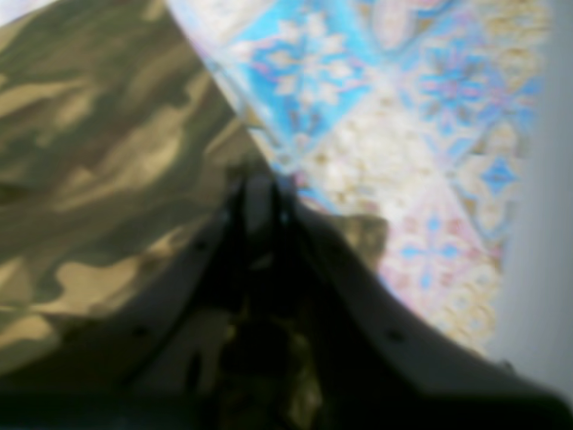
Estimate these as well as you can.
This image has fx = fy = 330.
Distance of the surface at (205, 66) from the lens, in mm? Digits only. 194
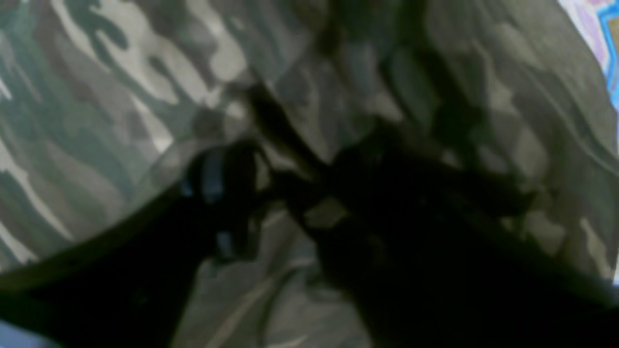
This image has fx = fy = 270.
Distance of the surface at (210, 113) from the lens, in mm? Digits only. 105
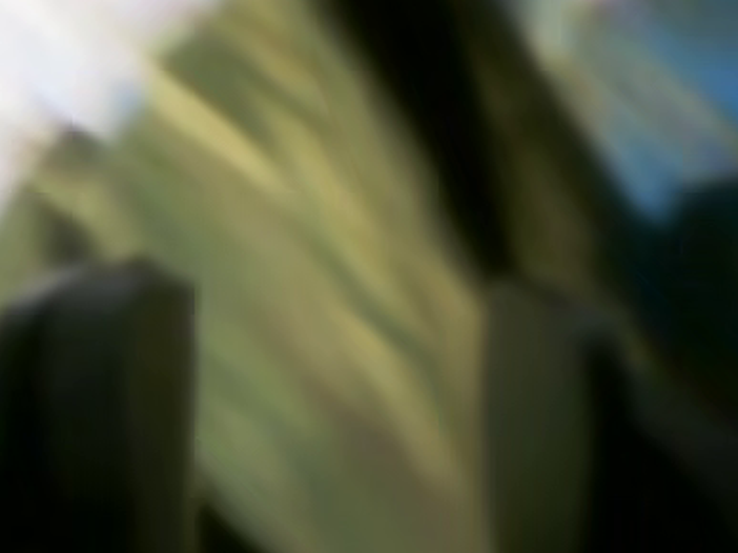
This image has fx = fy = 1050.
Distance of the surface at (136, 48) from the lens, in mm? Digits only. 238
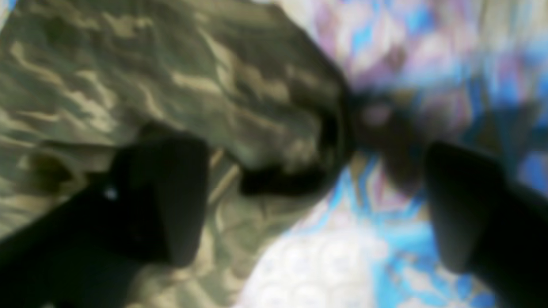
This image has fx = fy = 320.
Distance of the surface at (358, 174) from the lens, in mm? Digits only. 187
